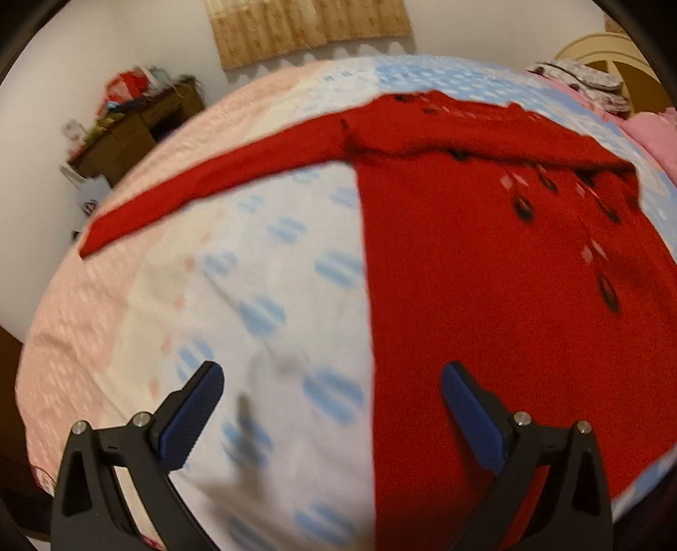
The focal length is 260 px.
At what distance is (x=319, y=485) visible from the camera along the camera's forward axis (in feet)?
0.308

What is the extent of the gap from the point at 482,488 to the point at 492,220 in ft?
0.521

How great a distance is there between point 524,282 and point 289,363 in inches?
5.55

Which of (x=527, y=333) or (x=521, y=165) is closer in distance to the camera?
(x=527, y=333)

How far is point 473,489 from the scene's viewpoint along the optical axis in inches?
2.93

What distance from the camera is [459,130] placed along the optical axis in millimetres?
215

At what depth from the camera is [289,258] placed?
0.171 m

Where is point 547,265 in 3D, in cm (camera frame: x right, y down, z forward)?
(13.3, -0.8, 12.5)

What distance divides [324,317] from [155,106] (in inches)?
83.25

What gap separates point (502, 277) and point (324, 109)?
0.388 metres

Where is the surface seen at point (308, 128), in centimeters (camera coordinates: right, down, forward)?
(-3.8, -19.3, 30.1)

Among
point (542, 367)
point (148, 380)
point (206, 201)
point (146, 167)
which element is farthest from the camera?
point (146, 167)

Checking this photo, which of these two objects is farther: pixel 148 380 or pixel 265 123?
pixel 265 123

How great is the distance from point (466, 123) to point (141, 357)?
391 millimetres

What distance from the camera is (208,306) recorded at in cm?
15.7

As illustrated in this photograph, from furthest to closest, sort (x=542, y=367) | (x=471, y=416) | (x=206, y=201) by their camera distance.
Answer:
(x=206, y=201)
(x=542, y=367)
(x=471, y=416)

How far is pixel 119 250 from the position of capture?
0.223m

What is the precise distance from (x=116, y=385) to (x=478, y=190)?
1.028ft

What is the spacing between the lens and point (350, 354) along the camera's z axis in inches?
4.98

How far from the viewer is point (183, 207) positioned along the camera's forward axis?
246mm

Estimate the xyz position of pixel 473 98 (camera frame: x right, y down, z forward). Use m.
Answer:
(0.251, -0.329, 0.348)

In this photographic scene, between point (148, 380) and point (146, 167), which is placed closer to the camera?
point (148, 380)

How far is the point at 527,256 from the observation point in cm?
13.2
